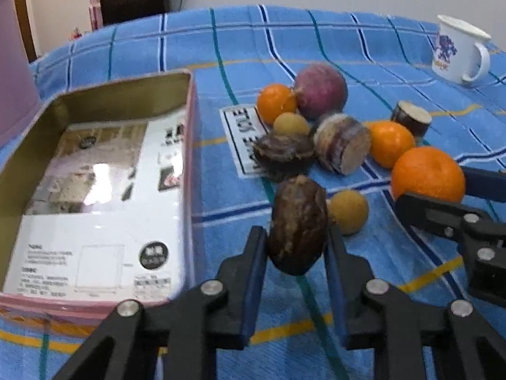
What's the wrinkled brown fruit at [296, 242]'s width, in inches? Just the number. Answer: 0.8
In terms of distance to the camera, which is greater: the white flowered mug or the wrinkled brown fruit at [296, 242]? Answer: white flowered mug
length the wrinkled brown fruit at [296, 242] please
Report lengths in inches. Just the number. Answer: 1.5
